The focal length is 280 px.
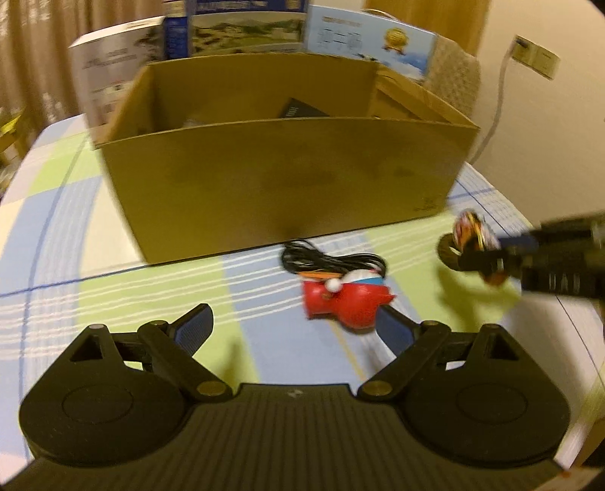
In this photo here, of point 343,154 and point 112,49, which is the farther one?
point 112,49

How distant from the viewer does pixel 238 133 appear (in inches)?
6.50

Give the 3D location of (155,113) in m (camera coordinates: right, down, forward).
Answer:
(-0.178, -0.162, 0.303)

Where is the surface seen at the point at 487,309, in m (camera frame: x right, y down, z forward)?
(0.197, 0.072, 0.234)

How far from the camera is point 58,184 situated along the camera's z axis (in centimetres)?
29.2

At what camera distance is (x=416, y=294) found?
0.797 ft

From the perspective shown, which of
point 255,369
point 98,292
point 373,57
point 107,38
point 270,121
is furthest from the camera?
point 373,57

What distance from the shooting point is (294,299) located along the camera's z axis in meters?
0.230

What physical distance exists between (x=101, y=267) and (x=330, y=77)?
0.373 m

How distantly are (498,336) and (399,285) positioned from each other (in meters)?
0.177

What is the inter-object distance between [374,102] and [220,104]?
0.233m

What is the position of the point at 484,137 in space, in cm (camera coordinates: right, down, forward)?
(66.6, -35.9, 78.2)

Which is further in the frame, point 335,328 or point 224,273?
point 224,273

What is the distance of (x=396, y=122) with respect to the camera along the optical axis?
0.193 m

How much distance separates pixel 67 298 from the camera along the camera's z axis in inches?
7.73

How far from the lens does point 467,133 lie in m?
0.225

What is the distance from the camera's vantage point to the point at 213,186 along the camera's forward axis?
0.192 metres

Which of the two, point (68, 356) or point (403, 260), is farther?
point (403, 260)

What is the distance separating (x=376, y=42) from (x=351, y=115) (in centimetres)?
20.1

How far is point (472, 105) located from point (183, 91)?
0.939 meters

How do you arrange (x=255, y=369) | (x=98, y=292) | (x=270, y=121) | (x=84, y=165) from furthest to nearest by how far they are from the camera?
(x=84, y=165) > (x=98, y=292) > (x=255, y=369) > (x=270, y=121)

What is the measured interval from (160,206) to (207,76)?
214 mm

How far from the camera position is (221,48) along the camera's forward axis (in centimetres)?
32.1
